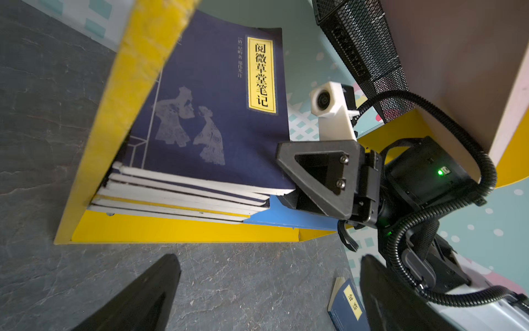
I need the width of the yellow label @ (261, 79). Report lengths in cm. 3.0
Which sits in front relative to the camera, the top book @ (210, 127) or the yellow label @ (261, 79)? top book
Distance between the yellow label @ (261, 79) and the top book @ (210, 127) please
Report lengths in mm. 86
